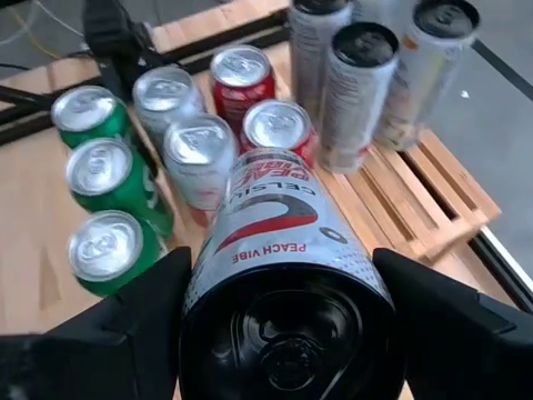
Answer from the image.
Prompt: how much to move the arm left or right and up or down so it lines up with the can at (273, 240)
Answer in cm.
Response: Left: 0.7 cm, up: 1.6 cm

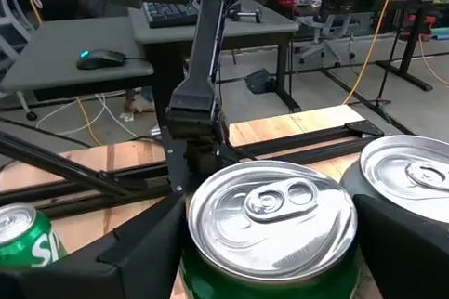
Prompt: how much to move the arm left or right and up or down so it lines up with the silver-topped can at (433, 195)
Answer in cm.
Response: Right: 5.9 cm, up: 0.1 cm

